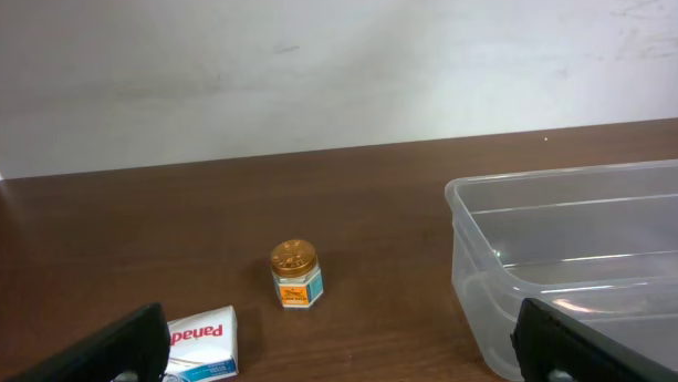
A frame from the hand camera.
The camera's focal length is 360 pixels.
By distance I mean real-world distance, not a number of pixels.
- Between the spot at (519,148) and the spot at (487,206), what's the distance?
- My estimate is 32.5 cm.
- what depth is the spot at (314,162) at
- That's 58.3 cm.
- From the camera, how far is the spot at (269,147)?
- Around 61.9 cm.
